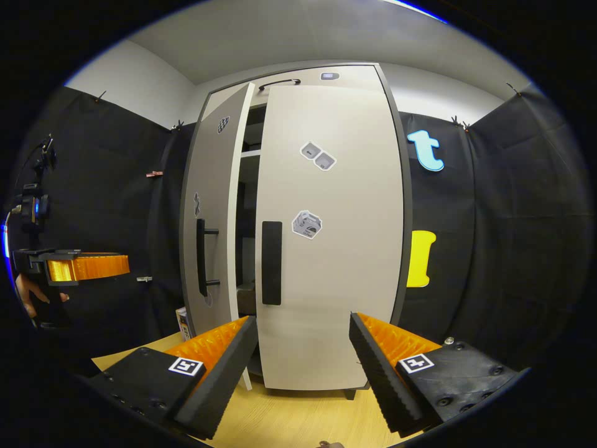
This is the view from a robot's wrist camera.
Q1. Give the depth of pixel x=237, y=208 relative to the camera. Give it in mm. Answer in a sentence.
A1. Pixel x=237, y=208 appears at a camera distance of 736 mm.

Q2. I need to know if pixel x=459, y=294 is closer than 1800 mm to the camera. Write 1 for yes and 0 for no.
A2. 1

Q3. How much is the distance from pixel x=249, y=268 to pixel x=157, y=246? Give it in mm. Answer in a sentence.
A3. The estimated distance from pixel x=157, y=246 to pixel x=249, y=268 is 839 mm.

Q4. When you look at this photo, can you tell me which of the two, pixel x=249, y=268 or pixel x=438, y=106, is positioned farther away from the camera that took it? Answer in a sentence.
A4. Of pixel x=249, y=268 and pixel x=438, y=106, the more distant from the viewpoint is pixel x=438, y=106.

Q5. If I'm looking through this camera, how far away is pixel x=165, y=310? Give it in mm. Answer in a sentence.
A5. The z-distance from the camera to pixel x=165, y=310 is 1051 mm.

